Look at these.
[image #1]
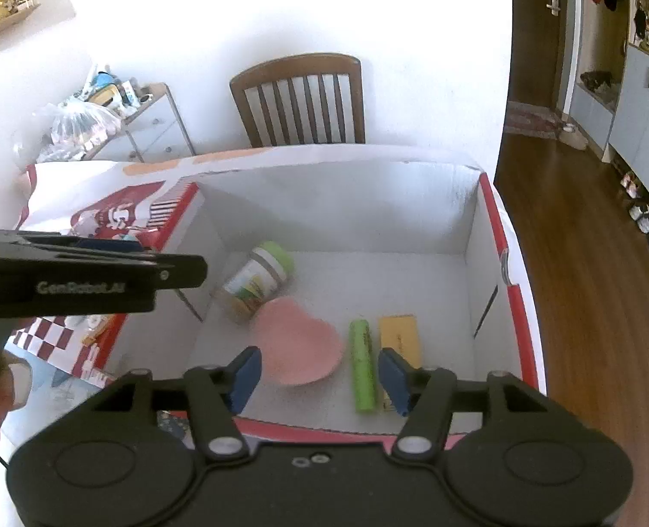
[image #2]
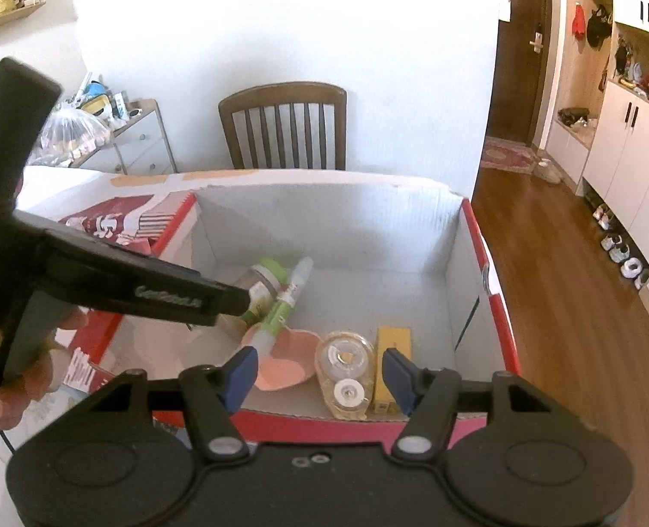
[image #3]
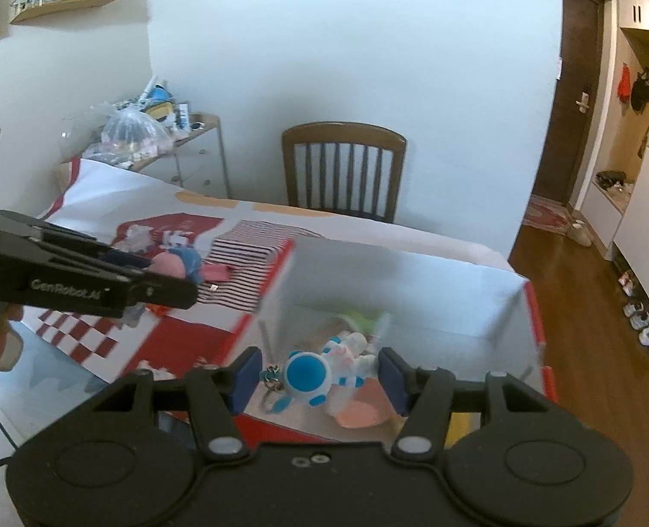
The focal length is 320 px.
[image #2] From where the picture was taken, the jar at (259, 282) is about 29.6 cm away.
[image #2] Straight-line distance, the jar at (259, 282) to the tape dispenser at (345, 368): 11.6 cm.
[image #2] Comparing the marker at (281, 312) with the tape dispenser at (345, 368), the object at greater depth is the marker.
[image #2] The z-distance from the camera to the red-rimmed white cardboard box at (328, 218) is 31.5 cm.
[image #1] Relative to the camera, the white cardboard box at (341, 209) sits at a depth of 30.1 cm.
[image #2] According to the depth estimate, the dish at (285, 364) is 25.1 cm from the camera.
